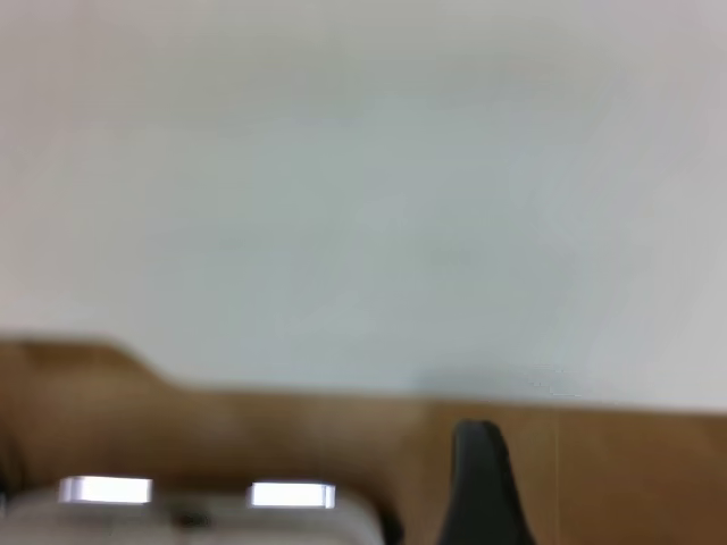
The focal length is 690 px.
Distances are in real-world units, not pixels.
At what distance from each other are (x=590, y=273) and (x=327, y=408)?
0.189 m

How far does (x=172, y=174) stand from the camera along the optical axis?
44.5 cm

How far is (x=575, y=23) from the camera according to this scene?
453mm

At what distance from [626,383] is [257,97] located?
0.965ft

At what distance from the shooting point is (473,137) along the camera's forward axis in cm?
44.6

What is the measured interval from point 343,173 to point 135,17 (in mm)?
171

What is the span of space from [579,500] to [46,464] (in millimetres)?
347

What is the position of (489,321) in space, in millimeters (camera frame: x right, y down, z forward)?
(82, 27, 432)

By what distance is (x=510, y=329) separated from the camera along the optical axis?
16.99 inches

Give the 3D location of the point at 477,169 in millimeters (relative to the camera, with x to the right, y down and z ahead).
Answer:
(77, -70, 444)

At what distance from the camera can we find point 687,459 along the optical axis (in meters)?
0.461

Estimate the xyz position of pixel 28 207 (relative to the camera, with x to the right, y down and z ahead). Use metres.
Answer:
(-0.209, -0.045, 0.443)

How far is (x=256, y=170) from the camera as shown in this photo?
0.445m

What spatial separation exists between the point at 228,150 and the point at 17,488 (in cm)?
25.6

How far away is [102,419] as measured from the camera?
0.450 meters

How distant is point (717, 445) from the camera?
18.21 inches

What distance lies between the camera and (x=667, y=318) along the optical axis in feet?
1.417

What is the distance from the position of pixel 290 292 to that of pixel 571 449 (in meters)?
0.213
